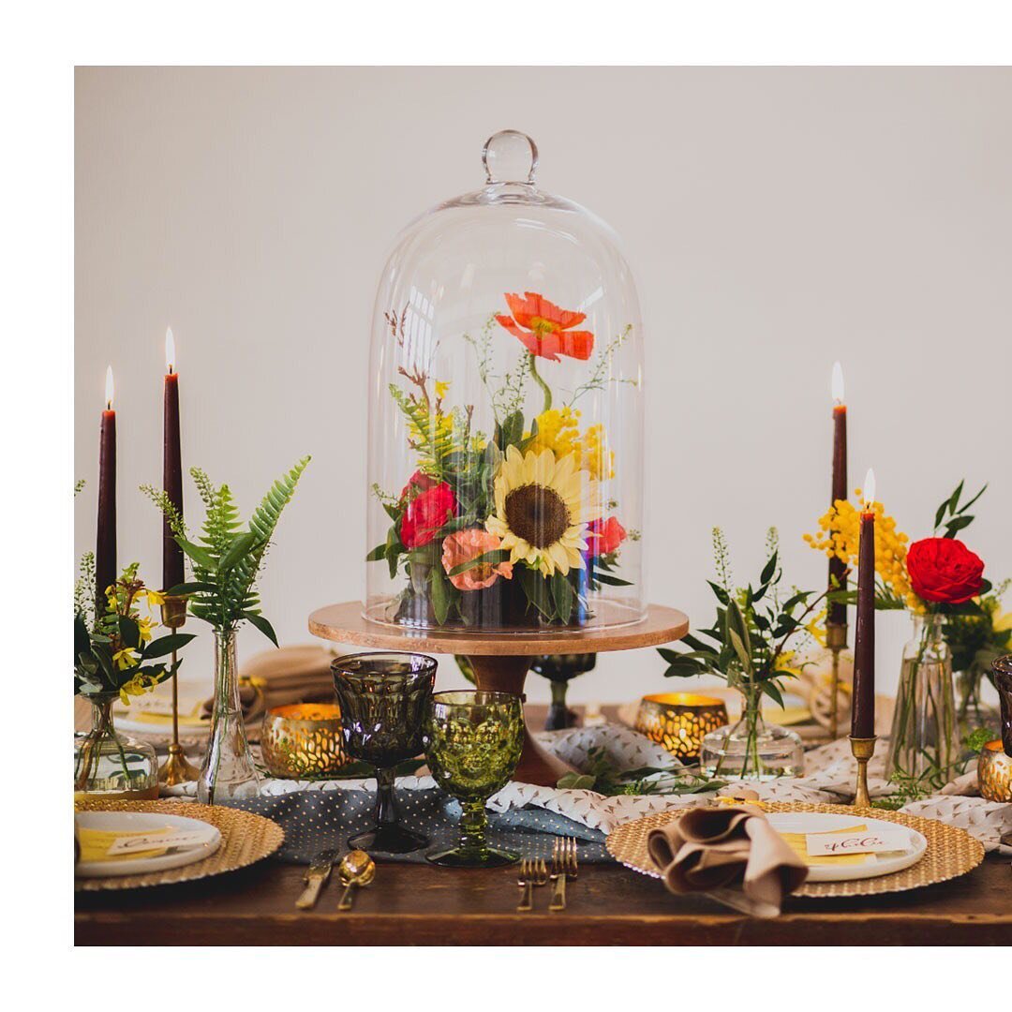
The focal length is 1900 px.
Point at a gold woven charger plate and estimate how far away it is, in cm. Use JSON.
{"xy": [925, 871], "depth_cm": 162.0}
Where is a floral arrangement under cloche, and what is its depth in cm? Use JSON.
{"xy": [507, 477], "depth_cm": 191.0}
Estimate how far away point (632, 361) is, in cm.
214.6
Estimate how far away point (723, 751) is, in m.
2.021
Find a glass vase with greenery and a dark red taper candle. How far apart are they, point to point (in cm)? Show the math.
Glass vase with greenery: pixel (228, 611), depth ≈ 185.2 cm
Dark red taper candle: pixel (172, 469), depth ≈ 195.2 cm
Offset in the image plane ≈ 15.8 cm
Depth offset = 195.2 - 185.2 = 10.0 cm
Distance = sqrt(offset in the image plane^2 + depth offset^2) = sqrt(15.8^2 + 10.0^2) = 18.7 cm
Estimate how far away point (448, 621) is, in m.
1.907
